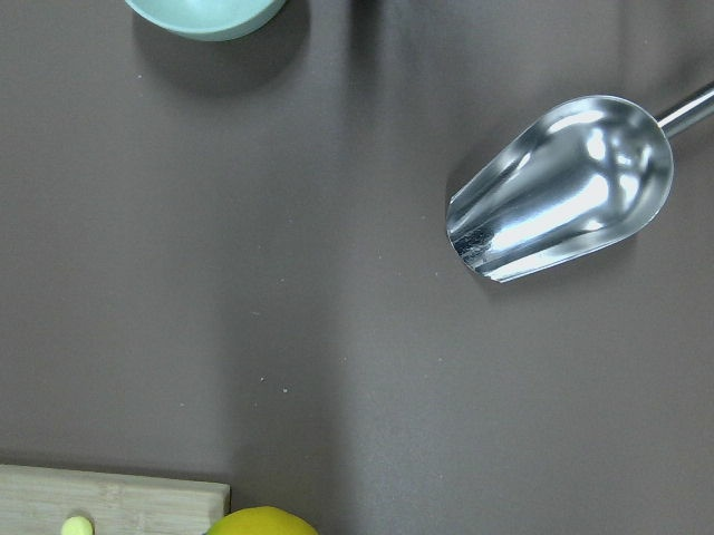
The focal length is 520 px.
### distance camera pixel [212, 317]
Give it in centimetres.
39.3 cm

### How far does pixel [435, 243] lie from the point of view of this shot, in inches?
15.1 in

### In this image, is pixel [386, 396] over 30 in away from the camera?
no

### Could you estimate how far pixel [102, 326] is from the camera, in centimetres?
39.8 cm

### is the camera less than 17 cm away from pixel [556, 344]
no

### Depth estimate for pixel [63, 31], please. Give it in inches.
15.6 in

